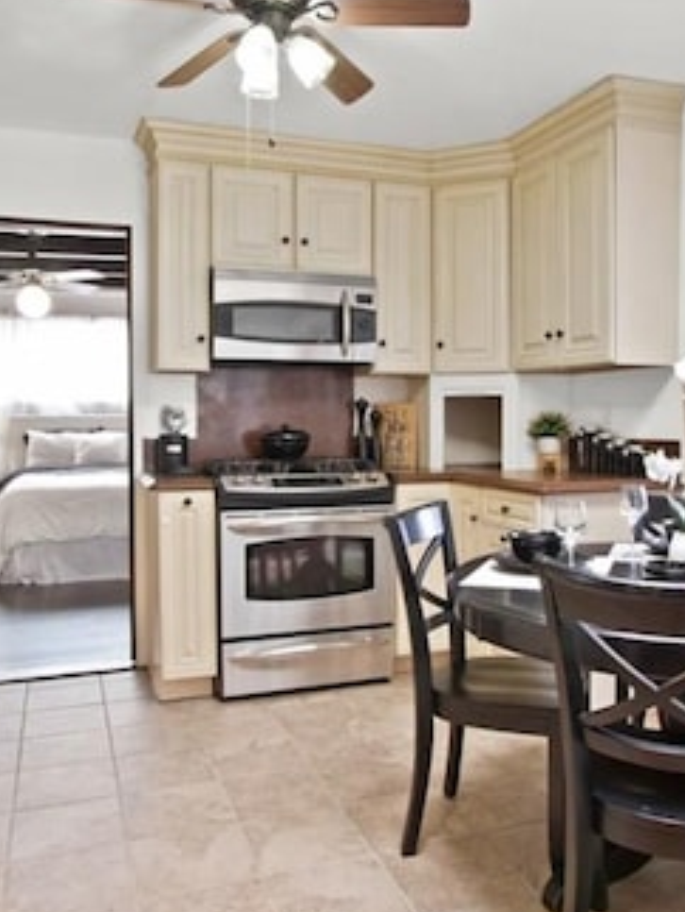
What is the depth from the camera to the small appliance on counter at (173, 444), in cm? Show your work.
Opposite edges: (170, 405), (170, 476)
True span across the view ≈ 33.0 cm
Span in pixels = 476 - 405 = 71 px
Focal length ≈ 880 px
Depth = focal length · true span / span in pixels = 880 · 33.0 / 71 = 409.0 cm
